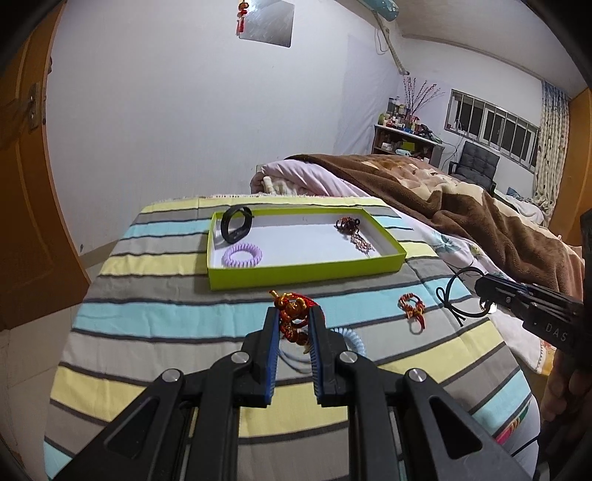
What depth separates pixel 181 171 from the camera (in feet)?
3.72

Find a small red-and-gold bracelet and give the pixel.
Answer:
[413,307]

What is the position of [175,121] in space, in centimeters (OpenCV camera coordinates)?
(-62.7, -71.1, 94.8)

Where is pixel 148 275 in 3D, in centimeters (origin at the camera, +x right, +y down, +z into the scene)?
(-19.9, 2.9, 26.7)

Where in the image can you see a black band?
(237, 224)

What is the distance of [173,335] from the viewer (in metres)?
0.20

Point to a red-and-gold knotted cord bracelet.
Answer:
(292, 315)

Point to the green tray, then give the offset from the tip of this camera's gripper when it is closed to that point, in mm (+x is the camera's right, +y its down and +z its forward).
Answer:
(307, 276), offset (19, -8, 152)

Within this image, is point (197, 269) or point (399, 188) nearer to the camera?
point (197, 269)

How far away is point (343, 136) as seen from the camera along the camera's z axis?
188.3 centimetres

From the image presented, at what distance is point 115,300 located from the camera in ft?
0.72

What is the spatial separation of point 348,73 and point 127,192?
6.367 ft

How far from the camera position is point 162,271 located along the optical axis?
0.916 ft

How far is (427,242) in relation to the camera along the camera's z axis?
1.689 feet

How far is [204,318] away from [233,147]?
1.31 m

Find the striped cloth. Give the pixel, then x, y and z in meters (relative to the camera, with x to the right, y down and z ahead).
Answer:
[167, 296], at (-0.153, 0.051, 0.244)

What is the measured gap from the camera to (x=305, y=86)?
132.9 cm

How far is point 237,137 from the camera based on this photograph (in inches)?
49.58

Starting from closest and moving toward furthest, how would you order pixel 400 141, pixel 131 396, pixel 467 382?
pixel 131 396 < pixel 467 382 < pixel 400 141

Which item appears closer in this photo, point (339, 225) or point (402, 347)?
point (402, 347)

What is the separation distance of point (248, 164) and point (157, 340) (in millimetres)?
1411

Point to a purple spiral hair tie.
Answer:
(242, 254)

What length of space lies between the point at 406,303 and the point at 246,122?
4.539ft
